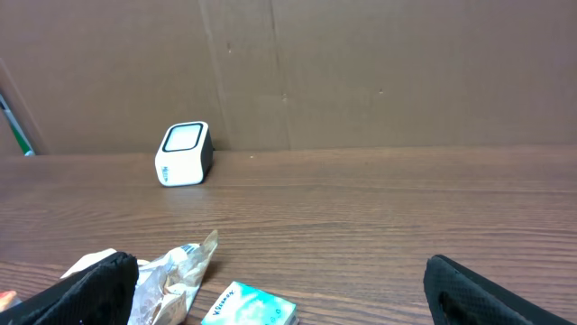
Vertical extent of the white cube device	8.6 cm.
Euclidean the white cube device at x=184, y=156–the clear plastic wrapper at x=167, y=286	28.0 cm.
